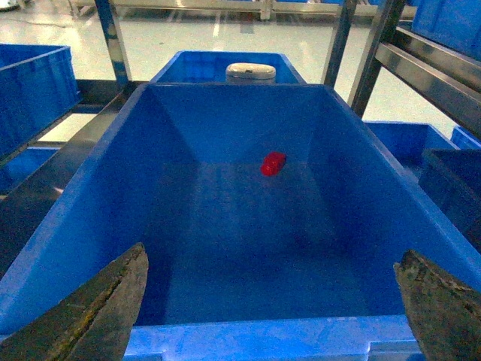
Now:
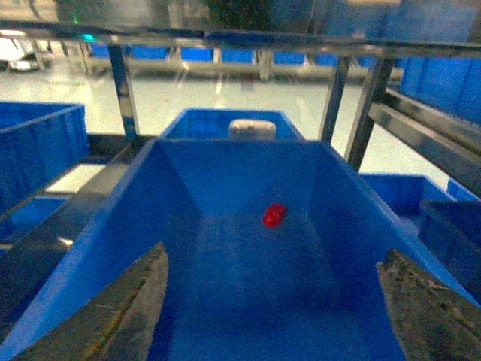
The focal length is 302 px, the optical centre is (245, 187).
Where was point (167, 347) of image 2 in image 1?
[166, 292]
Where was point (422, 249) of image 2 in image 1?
[424, 198]
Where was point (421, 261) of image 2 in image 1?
[421, 210]
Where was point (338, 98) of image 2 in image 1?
[344, 37]
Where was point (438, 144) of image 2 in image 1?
[449, 88]
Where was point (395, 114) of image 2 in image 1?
[405, 56]
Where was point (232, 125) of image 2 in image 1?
[230, 68]
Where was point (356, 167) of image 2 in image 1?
[360, 114]
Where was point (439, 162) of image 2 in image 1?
[447, 107]
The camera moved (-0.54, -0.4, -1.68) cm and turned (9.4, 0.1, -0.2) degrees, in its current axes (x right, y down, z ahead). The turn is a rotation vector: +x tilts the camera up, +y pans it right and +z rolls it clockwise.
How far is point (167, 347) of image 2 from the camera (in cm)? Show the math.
In image 1: (166, 292)
Lens distortion: small
With the camera's turn undone = (166, 292) rotated by (-9.4, -0.1, 0.2) degrees = (159, 351)
Disparity in x = 159 - 167 = -8 px, too small to triangulate
Estimated depth ≈ 38.9 cm
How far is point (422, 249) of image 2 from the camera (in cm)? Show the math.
In image 1: (424, 198)
Lens distortion: small
With the camera's turn undone = (424, 198) rotated by (-9.4, -0.1, 0.2) degrees = (427, 249)
Disparity in x = 427 - 422 = 5 px, too small to triangulate
Estimated depth ≈ 30.5 cm
